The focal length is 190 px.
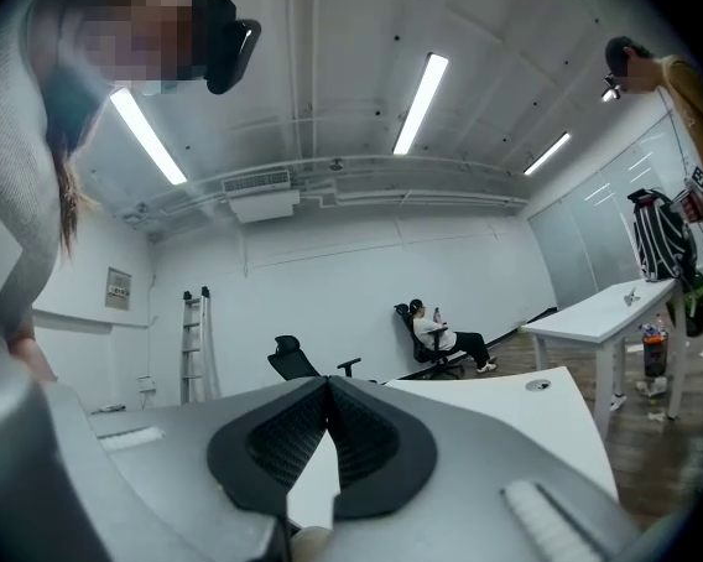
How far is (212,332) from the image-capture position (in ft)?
6.759

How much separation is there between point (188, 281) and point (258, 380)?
1.764 m

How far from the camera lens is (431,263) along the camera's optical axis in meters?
2.948

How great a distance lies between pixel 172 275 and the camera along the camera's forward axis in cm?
212.0

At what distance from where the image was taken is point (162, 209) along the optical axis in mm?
1763

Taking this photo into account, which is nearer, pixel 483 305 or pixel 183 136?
pixel 183 136

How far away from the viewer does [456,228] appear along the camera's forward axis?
129.02 inches

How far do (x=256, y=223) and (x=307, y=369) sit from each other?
2.281m

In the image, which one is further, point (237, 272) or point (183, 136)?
point (237, 272)

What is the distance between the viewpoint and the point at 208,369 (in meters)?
1.857

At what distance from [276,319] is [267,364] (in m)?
0.591

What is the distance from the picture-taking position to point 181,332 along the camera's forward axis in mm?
1816

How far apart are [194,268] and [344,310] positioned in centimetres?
232.0

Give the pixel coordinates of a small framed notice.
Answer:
[119,286]

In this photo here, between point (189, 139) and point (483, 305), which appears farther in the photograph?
point (483, 305)

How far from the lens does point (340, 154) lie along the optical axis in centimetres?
257.1

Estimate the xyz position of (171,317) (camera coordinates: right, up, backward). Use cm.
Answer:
(-255.6, -52.1, -194.8)

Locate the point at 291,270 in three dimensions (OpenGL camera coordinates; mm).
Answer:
(-832, 150, -2510)
